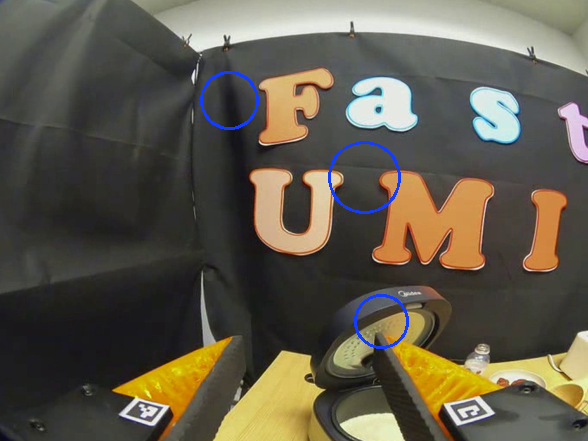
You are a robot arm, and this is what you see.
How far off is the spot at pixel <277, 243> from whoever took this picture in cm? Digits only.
92.0
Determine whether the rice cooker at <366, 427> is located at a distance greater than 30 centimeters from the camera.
yes
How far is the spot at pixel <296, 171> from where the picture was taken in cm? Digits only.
88.2
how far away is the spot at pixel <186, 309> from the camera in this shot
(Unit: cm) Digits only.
91.7
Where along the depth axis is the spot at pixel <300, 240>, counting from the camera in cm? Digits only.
88.9
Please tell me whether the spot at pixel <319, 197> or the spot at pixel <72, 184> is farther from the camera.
spot at pixel <319, 197>
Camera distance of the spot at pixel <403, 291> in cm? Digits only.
35.7
